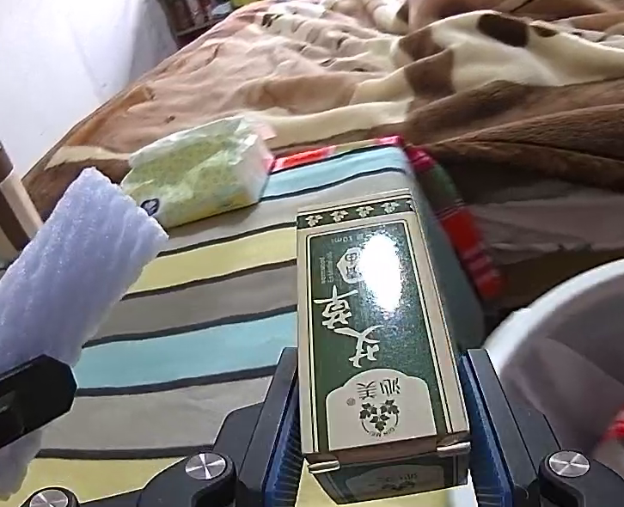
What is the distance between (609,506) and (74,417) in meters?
0.337

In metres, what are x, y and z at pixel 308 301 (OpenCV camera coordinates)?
(-0.001, 0.010, 0.112)

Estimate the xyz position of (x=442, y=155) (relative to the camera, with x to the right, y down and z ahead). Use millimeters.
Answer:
(128, -96, 506)

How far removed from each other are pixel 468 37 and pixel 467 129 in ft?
0.632

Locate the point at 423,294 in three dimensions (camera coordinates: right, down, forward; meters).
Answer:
(0.023, 0.009, 0.108)

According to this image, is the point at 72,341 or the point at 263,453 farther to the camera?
the point at 72,341

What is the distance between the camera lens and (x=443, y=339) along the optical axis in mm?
99

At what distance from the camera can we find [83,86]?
184.0 centimetres

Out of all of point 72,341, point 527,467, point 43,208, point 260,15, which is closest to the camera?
point 527,467

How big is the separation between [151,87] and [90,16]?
3.886 feet

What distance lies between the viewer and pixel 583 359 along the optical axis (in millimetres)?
276

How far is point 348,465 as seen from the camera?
89 mm

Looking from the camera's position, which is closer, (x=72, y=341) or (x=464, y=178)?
(x=72, y=341)

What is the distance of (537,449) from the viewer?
3.08 inches

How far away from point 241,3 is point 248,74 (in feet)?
4.797

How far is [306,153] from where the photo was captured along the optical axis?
0.517 meters

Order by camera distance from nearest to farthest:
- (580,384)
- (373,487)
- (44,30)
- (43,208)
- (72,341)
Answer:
(373,487) < (72,341) < (580,384) < (43,208) < (44,30)

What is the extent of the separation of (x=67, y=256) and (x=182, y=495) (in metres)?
0.094

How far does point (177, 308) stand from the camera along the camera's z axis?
0.382 metres

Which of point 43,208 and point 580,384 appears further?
point 43,208

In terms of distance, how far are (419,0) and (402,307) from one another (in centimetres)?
89.3

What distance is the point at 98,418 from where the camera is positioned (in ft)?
1.025

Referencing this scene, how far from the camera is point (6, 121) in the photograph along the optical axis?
1.481 metres
